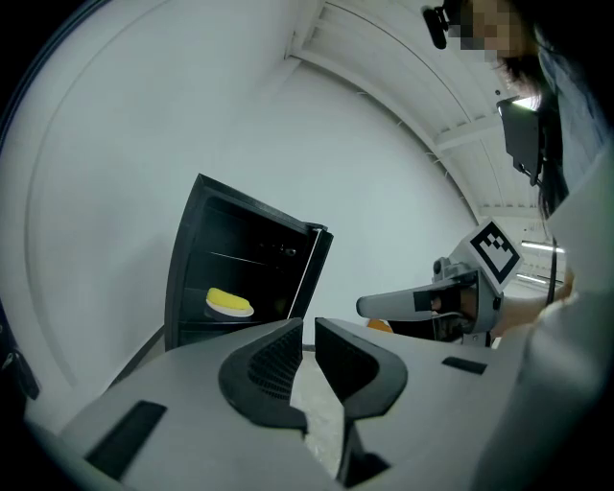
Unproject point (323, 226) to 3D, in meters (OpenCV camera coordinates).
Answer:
(0.050, -0.061, 0.480)

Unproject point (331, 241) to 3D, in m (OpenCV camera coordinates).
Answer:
(0.077, -0.013, 0.485)

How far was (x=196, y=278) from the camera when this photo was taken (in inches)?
20.41

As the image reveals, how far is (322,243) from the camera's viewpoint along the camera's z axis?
48.2cm

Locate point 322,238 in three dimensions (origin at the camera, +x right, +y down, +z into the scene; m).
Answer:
(0.047, -0.022, 0.481)

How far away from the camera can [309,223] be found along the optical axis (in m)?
0.494

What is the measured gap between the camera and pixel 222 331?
40.2 centimetres

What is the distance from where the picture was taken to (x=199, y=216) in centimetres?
28.0

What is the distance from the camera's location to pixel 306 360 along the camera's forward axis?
1.046 metres

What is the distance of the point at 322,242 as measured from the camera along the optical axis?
48.2 centimetres

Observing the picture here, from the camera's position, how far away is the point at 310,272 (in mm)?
484

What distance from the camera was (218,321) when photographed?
16.10 inches
